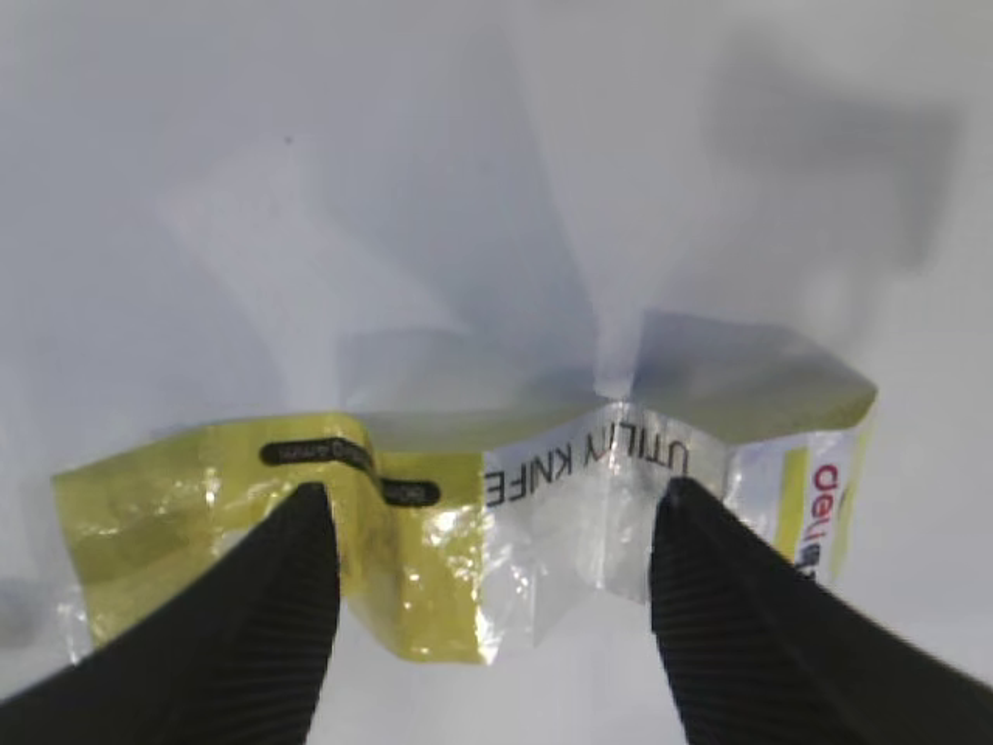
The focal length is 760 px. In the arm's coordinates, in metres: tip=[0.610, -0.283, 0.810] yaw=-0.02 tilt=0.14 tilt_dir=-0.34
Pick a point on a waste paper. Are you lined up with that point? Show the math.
Waste paper: at (464, 528)
Going straight down, the gripper lands at: (492, 503)
Gap right in the picture ≈ -0.005 m
Gap up in the picture ≈ -0.002 m
Picture right, in the arm's axes = (cos(yaw), sin(yaw)) = (cos(-0.02), sin(-0.02)) = (1.000, -0.020)
Picture up, in the arm's axes = (-sin(yaw), cos(yaw)) = (0.020, 1.000)
Move = gap right * picture right + gap up * picture up = -0.005 * (1.000, -0.020) + (-0.002) * (0.020, 1.000) = (-0.005, -0.002) m
Goal = tip + move = (0.610, -0.283) + (-0.005, -0.002) = (0.605, -0.285) m
Distance to move = sqrt((-0.005)^2 + (-0.002)^2) = 0.005 m
Lined up (within 0.02 m)? 0.005 < 0.02, so yes
